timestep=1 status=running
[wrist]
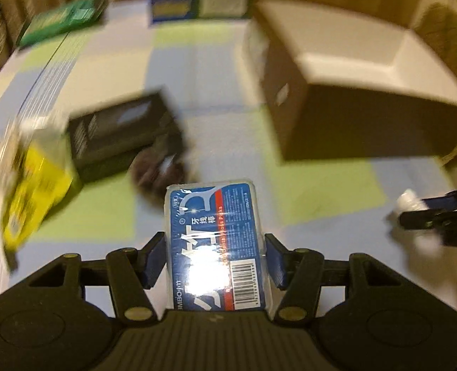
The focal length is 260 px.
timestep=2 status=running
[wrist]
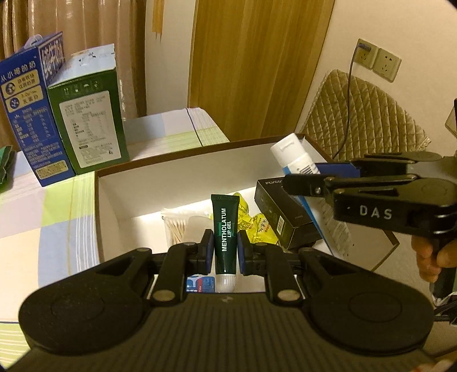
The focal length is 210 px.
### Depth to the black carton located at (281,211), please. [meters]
0.290

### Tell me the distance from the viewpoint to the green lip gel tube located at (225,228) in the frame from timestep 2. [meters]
0.130

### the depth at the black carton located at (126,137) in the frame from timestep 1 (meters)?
0.248

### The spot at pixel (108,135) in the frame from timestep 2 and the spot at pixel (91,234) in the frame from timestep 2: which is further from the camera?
spot at pixel (108,135) in the frame from timestep 2

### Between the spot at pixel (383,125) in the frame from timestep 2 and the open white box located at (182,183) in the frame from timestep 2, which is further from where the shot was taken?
spot at pixel (383,125) in the frame from timestep 2

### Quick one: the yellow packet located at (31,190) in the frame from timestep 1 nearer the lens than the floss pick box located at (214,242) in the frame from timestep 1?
No

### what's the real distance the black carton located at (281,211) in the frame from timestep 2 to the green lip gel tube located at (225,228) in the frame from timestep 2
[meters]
0.177

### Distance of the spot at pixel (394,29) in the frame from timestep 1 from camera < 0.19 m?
No

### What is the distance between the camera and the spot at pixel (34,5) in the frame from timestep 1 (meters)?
0.908

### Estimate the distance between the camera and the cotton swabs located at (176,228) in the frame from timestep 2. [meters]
0.314

